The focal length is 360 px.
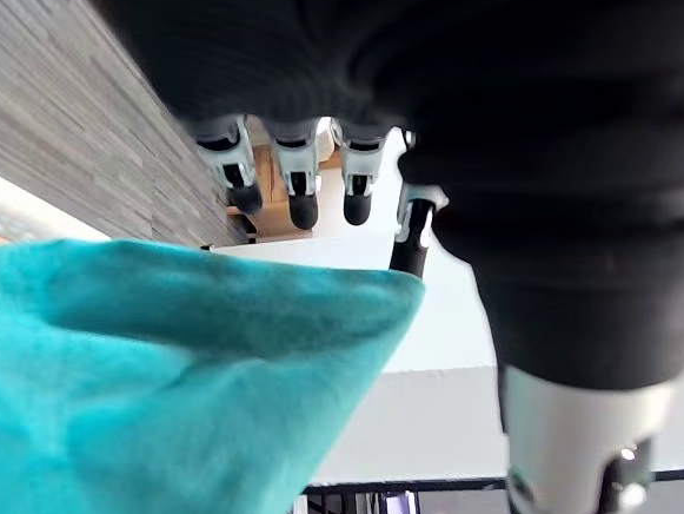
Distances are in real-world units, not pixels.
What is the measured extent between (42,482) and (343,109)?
0.10 meters

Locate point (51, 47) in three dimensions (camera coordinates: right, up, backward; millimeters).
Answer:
(-768, 551, -948)

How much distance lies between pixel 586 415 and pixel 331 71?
0.08 metres

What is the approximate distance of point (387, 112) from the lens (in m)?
0.07

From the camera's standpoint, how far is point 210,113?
9.5 centimetres

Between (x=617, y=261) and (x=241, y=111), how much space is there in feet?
0.29

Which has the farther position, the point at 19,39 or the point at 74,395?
the point at 19,39

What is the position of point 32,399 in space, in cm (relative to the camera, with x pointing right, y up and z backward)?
(-7.1, -3.2, -8.0)

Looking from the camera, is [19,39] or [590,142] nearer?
[590,142]

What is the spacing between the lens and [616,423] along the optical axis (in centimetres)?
6.2

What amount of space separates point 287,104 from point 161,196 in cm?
145.1

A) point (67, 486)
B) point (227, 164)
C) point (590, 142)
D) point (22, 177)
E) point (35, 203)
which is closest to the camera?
point (590, 142)

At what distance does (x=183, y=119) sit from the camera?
0.339 ft

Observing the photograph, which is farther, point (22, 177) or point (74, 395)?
point (22, 177)

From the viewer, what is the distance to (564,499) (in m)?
0.08

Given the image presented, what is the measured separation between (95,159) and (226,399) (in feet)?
4.09

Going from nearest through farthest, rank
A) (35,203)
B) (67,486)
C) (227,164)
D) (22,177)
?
(67,486) → (227,164) → (35,203) → (22,177)

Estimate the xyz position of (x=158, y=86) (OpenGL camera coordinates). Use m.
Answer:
(-0.044, 0.041, -0.087)

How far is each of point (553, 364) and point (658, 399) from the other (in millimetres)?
17

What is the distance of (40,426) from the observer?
76 mm

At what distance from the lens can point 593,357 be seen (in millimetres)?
60

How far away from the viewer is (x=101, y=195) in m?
1.07

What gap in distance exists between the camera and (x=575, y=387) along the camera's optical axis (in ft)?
0.21
